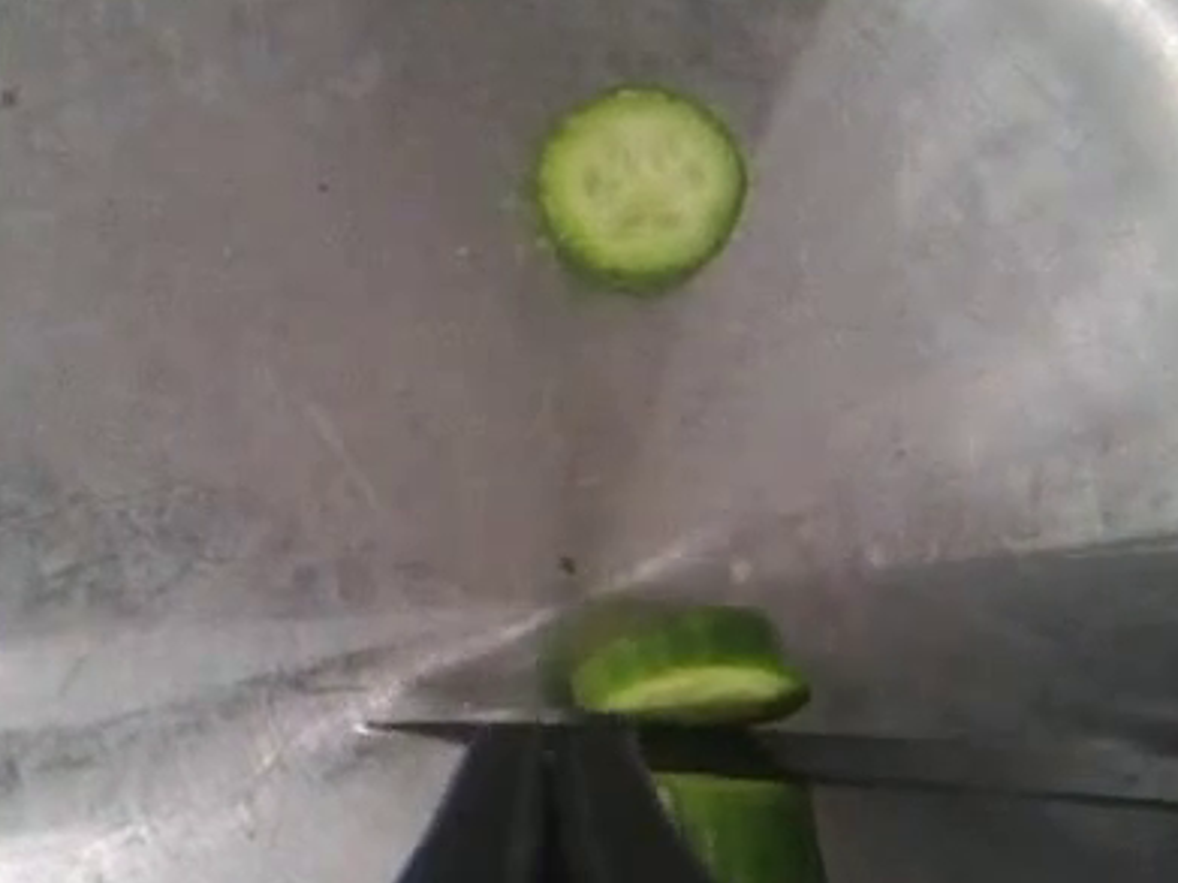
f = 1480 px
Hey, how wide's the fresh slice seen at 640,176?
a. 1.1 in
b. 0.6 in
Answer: a. 1.1 in
